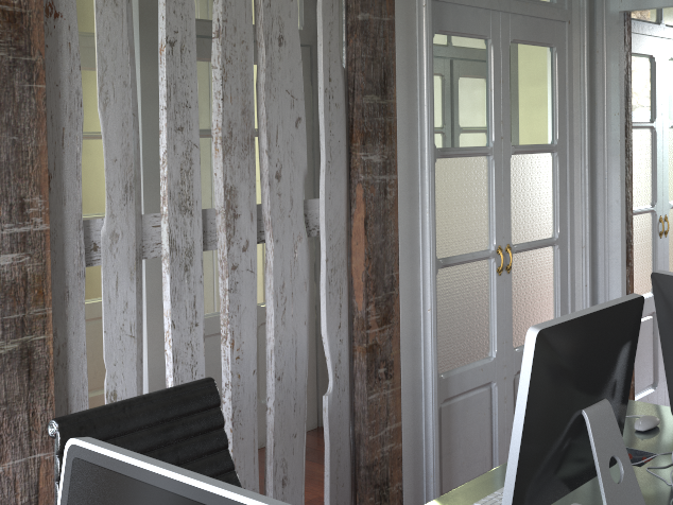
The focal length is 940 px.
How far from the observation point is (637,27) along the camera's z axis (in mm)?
4528

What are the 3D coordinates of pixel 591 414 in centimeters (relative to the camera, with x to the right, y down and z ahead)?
(54, 34, 199)

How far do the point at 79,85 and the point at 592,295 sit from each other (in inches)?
107

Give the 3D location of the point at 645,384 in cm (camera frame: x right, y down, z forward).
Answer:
(161, 69, 485)

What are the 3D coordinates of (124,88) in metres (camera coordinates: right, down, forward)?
(-0.54, -0.42, 2.45)

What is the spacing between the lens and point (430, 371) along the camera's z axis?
3.37m

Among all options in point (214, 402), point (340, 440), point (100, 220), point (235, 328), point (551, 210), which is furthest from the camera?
point (551, 210)

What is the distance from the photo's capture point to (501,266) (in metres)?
3.76

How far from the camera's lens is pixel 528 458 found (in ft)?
6.20

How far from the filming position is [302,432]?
3011 mm

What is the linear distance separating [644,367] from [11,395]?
349 centimetres

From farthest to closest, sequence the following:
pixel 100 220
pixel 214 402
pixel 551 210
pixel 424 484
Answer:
pixel 551 210 > pixel 424 484 > pixel 100 220 > pixel 214 402

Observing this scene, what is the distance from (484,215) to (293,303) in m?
1.08

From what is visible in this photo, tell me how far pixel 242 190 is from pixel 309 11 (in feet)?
8.18

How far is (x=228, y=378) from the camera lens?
9.13ft

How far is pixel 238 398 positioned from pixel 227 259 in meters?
0.41

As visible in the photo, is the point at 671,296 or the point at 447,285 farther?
the point at 447,285

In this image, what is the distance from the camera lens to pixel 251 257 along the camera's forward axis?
110 inches

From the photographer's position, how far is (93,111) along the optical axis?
7.34m

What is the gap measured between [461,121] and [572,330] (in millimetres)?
1765

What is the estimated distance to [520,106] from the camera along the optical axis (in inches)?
151

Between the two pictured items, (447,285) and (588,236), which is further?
(588,236)

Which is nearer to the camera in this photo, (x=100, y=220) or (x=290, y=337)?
(x=100, y=220)
